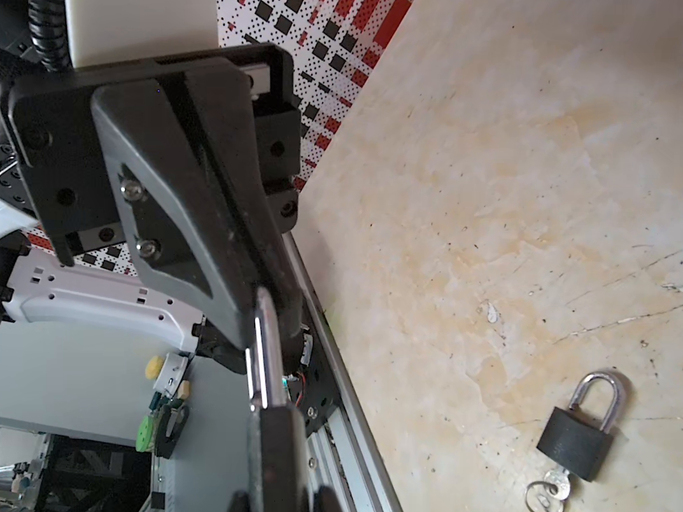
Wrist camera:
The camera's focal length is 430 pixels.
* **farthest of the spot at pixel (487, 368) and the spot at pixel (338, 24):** spot at pixel (338, 24)
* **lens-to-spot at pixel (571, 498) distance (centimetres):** 27.5
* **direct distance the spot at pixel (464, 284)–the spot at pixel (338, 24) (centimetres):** 46.1
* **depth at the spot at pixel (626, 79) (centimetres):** 34.4
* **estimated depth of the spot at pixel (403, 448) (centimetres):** 38.1
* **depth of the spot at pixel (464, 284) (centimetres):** 39.2
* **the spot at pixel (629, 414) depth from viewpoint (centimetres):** 27.0
